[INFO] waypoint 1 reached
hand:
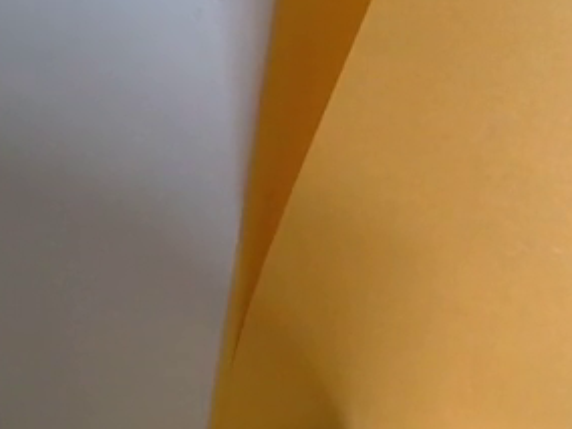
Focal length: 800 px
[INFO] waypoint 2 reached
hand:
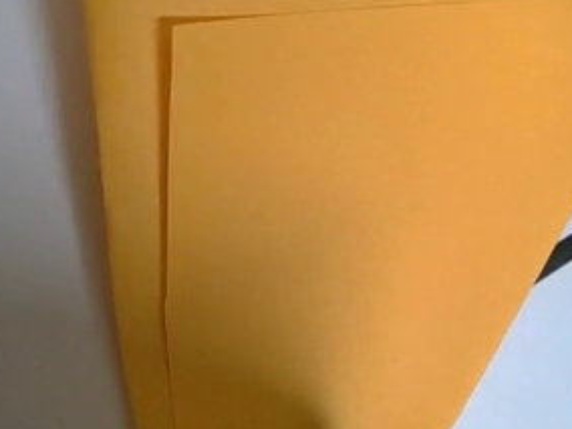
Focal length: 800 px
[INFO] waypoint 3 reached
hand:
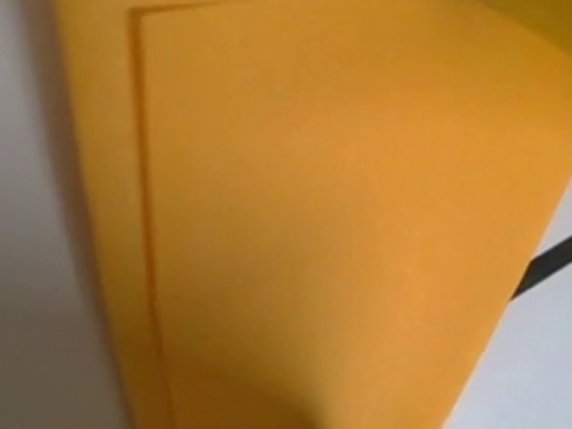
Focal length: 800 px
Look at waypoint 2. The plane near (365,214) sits 0.090 m from the camera.
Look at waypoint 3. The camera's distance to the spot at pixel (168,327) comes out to 0.082 m.
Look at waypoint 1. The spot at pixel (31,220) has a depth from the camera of 0.069 m.
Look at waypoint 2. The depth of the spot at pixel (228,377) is 0.085 m.
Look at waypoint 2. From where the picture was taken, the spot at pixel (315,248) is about 0.088 m away.
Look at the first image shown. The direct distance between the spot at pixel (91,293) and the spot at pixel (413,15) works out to 0.041 m.
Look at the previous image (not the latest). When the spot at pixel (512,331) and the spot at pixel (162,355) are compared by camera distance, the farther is the spot at pixel (512,331).
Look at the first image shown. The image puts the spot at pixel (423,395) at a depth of 0.092 m.
